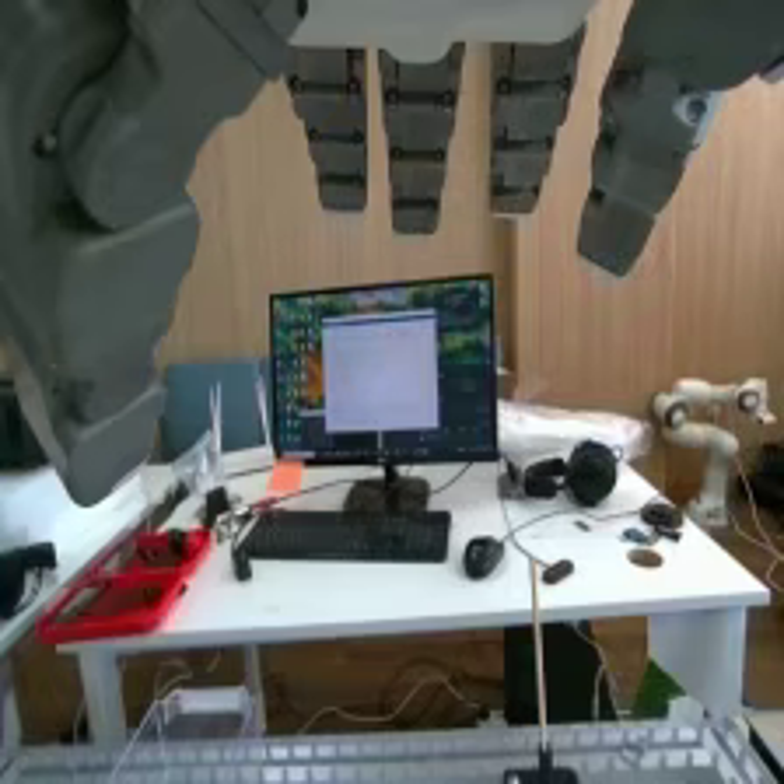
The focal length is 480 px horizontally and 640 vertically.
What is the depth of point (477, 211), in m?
2.73
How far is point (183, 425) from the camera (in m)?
2.67
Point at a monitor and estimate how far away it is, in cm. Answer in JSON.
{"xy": [390, 372], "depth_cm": 114.9}
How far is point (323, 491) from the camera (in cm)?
126.2
